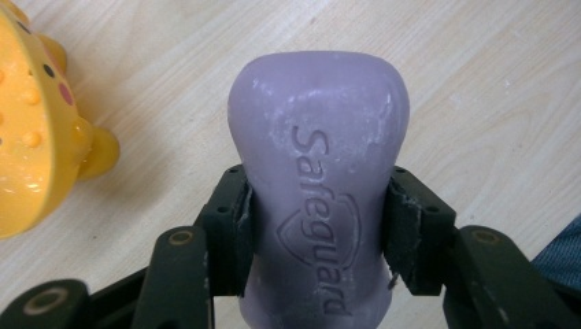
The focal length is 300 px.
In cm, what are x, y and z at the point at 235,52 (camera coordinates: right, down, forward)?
(-3.2, -6.6, 17.5)

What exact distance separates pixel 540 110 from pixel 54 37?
29.5cm

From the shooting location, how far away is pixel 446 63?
179mm

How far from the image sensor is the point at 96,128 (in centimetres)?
16.3

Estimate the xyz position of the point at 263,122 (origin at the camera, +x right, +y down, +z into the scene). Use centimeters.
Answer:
(-0.6, -1.0, 7.2)

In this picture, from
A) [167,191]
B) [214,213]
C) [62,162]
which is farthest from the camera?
[167,191]

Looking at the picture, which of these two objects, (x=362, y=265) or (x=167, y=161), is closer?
(x=362, y=265)

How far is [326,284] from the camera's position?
7.9 centimetres

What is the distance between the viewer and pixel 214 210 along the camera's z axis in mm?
72

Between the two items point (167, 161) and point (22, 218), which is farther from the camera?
point (167, 161)

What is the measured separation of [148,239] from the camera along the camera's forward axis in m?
0.171

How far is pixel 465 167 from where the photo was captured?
0.178 m

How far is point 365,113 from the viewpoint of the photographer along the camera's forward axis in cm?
7.1

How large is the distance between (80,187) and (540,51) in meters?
0.289

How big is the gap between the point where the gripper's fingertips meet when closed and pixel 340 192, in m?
0.038

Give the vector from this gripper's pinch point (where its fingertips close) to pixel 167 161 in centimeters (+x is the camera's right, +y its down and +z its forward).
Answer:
(-8.1, -0.8, 6.0)

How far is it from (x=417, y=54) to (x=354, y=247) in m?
0.147

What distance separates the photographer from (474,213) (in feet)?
0.581

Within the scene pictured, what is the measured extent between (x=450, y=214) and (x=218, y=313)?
14.9 cm

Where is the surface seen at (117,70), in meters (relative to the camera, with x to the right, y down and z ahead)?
(-0.101, -0.055, 0.173)

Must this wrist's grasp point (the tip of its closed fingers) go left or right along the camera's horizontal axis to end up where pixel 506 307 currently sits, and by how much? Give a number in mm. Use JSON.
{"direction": "right", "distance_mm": 25}

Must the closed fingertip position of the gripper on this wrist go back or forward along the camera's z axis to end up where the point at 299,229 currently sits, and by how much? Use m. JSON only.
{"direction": "back", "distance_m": 0.035}

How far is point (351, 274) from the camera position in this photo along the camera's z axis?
7.9 centimetres

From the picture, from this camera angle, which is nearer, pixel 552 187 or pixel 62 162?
pixel 62 162

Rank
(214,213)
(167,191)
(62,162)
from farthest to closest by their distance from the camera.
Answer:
(167,191), (62,162), (214,213)

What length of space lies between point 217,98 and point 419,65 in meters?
0.123
